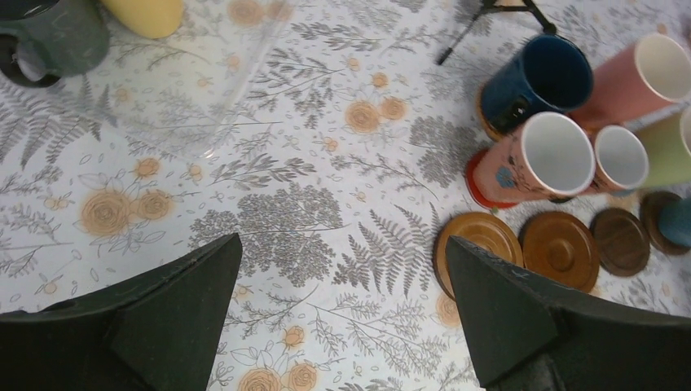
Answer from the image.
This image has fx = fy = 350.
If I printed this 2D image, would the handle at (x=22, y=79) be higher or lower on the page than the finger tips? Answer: higher
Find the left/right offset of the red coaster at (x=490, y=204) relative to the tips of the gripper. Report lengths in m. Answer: right: 0.173m
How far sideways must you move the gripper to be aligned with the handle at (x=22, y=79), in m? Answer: left: 0.260m
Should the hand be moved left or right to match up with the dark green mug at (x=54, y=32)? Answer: left
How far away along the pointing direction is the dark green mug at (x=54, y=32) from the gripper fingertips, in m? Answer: 0.208m
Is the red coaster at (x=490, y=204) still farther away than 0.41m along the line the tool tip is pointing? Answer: nope
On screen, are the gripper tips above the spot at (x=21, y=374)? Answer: yep
